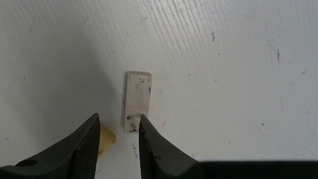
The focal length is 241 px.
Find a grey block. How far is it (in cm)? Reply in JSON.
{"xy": [138, 101], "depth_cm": 20.4}
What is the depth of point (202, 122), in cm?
22.5
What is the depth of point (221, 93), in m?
0.22
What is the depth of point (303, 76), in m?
0.21
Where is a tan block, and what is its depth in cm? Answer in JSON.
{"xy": [108, 137], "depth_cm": 21.5}
